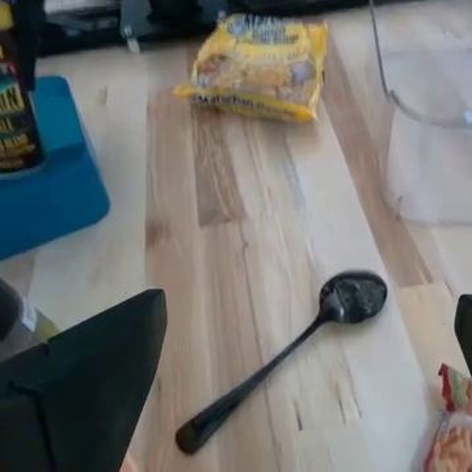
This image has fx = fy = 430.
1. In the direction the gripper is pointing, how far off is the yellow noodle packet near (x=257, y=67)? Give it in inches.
The yellow noodle packet near (x=257, y=67) is 12.7 inches ahead.
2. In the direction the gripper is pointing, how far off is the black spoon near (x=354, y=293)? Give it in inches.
The black spoon near (x=354, y=293) is 6.5 inches ahead.
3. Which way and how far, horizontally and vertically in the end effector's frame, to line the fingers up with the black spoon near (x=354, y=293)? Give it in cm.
To center the black spoon near (x=354, y=293) on the tool axis, the gripper moves 4.4 centimetres to the right and 8.3 centimetres down.
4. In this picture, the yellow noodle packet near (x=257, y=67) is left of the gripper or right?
Left.
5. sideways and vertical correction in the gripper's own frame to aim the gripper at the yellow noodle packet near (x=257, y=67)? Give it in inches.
To center the yellow noodle packet near (x=257, y=67) on the tool axis, the gripper moves 1.0 inches to the left and 2.6 inches up.
